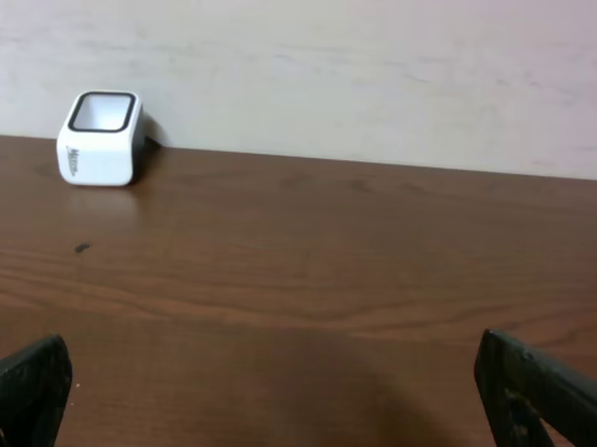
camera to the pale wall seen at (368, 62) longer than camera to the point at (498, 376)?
yes

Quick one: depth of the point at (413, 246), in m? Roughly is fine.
~0.44 m

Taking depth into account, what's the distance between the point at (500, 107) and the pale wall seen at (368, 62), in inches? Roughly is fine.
~8 in

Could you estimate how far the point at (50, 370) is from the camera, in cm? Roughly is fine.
~9 cm

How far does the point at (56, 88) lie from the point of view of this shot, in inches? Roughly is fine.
~22 in

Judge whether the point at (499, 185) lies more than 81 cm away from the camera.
no

